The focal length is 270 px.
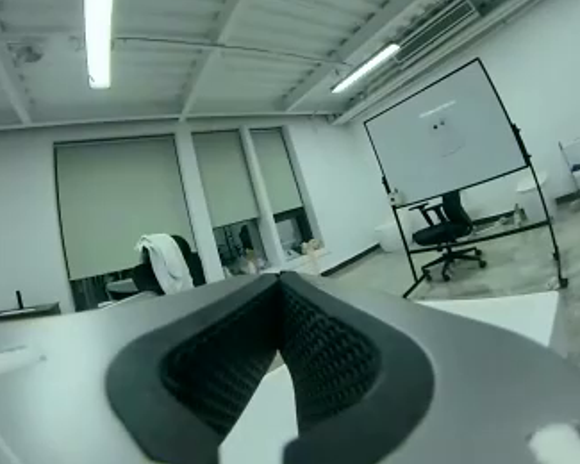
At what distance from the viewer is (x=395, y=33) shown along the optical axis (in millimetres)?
2738

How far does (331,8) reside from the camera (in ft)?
6.715

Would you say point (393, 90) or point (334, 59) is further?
point (393, 90)

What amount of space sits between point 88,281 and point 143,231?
88.3 cm

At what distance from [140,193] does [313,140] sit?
2.937 metres

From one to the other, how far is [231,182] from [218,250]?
981 mm

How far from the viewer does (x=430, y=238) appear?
2621 mm

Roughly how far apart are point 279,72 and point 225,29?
1386 millimetres

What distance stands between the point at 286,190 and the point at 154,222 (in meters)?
2.065

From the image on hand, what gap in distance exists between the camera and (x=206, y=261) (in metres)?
3.490

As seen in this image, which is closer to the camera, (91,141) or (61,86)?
(61,86)

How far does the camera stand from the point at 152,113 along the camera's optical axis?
294.7 centimetres

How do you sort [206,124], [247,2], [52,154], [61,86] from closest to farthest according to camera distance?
[247,2]
[61,86]
[52,154]
[206,124]

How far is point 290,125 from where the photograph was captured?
4.315 m

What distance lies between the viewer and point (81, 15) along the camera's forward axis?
1.282 m

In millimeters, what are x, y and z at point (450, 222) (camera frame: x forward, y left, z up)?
(2521, -1582, 23)

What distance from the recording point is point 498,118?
1.598 m

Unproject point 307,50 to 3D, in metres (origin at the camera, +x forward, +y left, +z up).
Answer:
(2.738, -0.232, 2.139)

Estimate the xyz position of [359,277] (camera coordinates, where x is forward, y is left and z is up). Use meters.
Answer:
(3.778, -0.938, -0.640)

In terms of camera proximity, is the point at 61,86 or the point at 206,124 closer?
the point at 61,86

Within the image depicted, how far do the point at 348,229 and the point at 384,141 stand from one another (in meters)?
2.476

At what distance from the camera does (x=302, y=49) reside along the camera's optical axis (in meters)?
2.683

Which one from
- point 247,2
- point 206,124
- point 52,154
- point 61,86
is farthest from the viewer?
point 206,124
